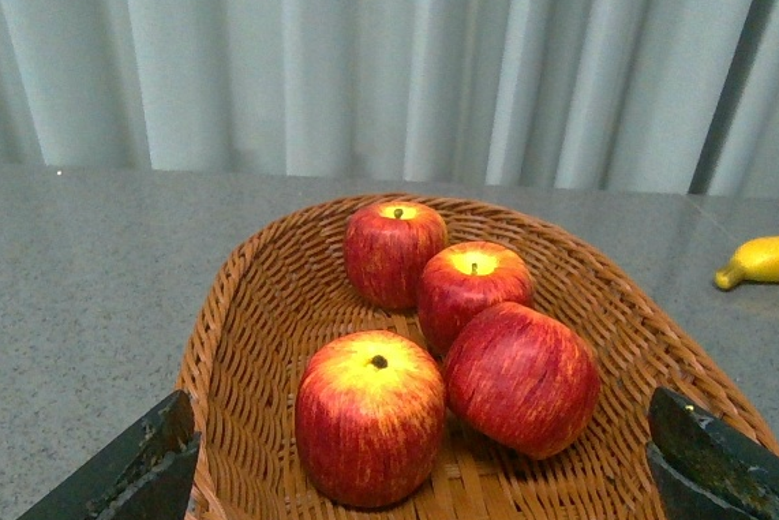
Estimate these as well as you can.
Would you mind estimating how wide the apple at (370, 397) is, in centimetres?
6.3cm.
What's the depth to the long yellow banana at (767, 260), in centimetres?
44.4cm.
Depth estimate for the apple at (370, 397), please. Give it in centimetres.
22.0cm.
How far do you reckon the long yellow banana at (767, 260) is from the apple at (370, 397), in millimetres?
404mm.
